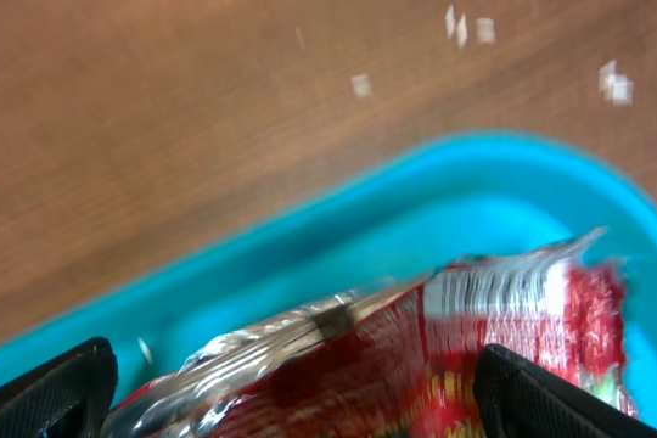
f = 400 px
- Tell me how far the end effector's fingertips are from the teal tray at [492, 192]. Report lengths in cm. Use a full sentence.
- The distance separating the teal tray at [492, 192] from the fingertips is 8.2 cm.
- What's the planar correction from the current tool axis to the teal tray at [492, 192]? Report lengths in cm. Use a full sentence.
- The in-plane displacement from the gripper axis to the teal tray at [492, 192] amounts to 6.3 cm to the right and 2.5 cm up.
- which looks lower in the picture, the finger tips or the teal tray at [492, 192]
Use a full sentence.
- In the picture, the finger tips appear lower than the teal tray at [492, 192].
